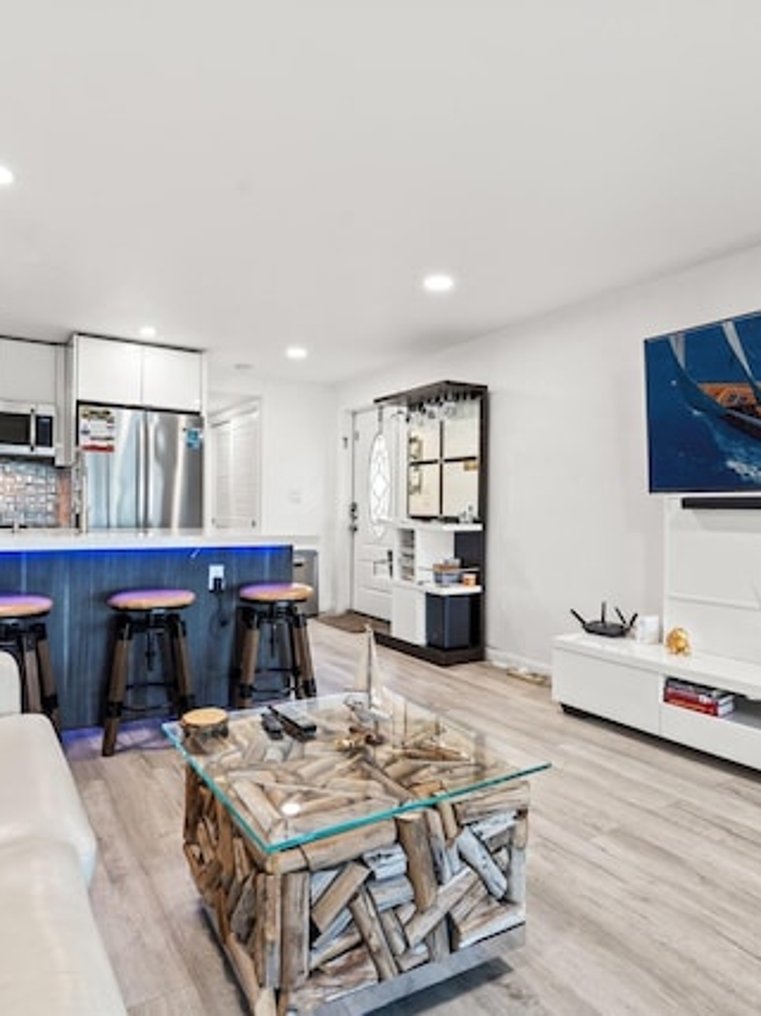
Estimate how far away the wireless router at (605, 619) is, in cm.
364.5
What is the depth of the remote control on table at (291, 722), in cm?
194.8
